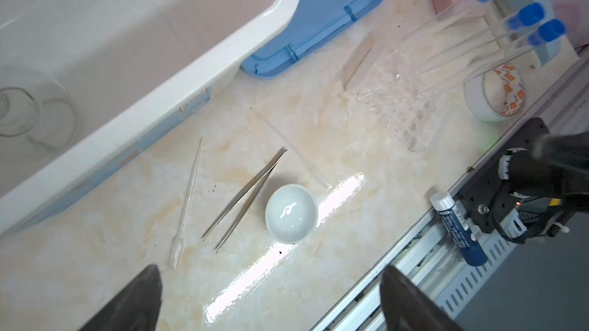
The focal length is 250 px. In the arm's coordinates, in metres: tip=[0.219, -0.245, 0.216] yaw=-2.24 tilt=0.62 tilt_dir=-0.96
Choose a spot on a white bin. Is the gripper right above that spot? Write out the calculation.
White bin: at (191, 78)
Where the gripper would land: (230, 204)
Offset right in the picture ≈ -0.032 m
Offset up in the picture ≈ 0.084 m
Picture right, in the arm's axes = (cos(yaw), sin(yaw)) = (cos(-2.24), sin(-2.24)) = (-0.620, -0.784)
Picture up, in the arm's axes = (-sin(yaw), cos(yaw)) = (0.784, -0.620)
Move = offset right × picture right + offset up × picture up = -0.032 × (-0.620, -0.784) + 0.084 × (0.784, -0.620) = (0.086, -0.027) m
Target = tip + move = (0.219, -0.245) + (0.086, -0.027) = (0.305, -0.272) m
Distance to move = √(0.086² + (-0.027)²) = 0.090 m
Lined up (within 0.02 m)? 0.090 ≥ 0.02, so no
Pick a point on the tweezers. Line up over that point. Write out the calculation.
Tweezers: at (262, 176)
Where the gripper would land: (230, 204)
Offset right in the picture ≈ 0.038 m
Offset up in the picture ≈ 0.031 m
Picture right, in the arm's axes = (cos(yaw), sin(yaw)) = (cos(-2.24), sin(-2.24)) = (-0.620, -0.784)
Picture up, in the arm's axes = (-sin(yaw), cos(yaw)) = (0.784, -0.620)
Move = offset right × picture right + offset up × picture up = 0.038 × (-0.620, -0.784) + 0.031 × (0.784, -0.620) = (0.001, -0.049) m
Target = tip + move = (0.219, -0.245) + (0.001, -0.049) = (0.220, -0.294) m
Distance to move = √(0.001² + (-0.049)²) = 0.049 m
Already lined up (within 0.02 m)? 0.049 ≥ 0.02, so no
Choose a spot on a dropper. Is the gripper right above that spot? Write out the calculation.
Dropper: at (188, 200)
Where the gripper would land: (230, 204)
Offset right in the picture ≈ -0.048 m
Offset up in the picture ≈ 0.006 m
Picture right, in the arm's axes = (cos(yaw), sin(yaw)) = (cos(-2.24), sin(-2.24)) = (-0.620, -0.784)
Picture up, in the arm's axes = (-sin(yaw), cos(yaw)) = (0.784, -0.620)
Move = offset right × picture right + offset up × picture up = -0.048 × (-0.620, -0.784) + 0.006 × (0.784, -0.620) = (0.034, 0.034) m
Target = tip + move = (0.219, -0.245) + (0.034, 0.034) = (0.253, -0.211) m
Distance to move = √(0.034² + 0.034²) = 0.048 m
Lined up (within 0.02 m)? 0.048 ≥ 0.02, so no
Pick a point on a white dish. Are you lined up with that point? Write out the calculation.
White dish: at (290, 213)
Where the gripper would land: (230, 204)
Offset right in the picture ≈ 0.074 m
Offset up in the picture ≈ -0.011 m
Picture right, in the arm's axes = (cos(yaw), sin(yaw)) = (cos(-2.24), sin(-2.24)) = (-0.620, -0.784)
Picture up, in the arm's axes = (-sin(yaw), cos(yaw)) = (0.784, -0.620)
Move = offset right × picture right + offset up × picture up = 0.074 × (-0.620, -0.784) + (-0.011) × (0.784, -0.620) = (-0.055, -0.051) m
Target = tip + move = (0.219, -0.245) + (-0.055, -0.051) = (0.164, -0.296) m
Distance to move = √((-0.055)² + (-0.051)²) = 0.075 m
Lined up (within 0.02 m)? 0.075 ≥ 0.02, so no
